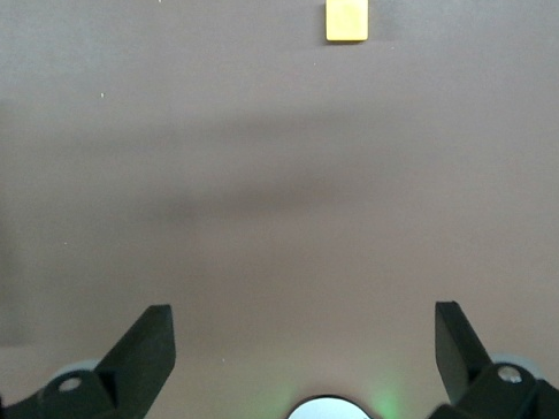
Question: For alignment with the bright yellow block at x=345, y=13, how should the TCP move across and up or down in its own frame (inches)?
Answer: right 1.1 inches; up 7.0 inches

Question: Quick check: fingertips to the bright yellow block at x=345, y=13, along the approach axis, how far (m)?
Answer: 0.395 meters

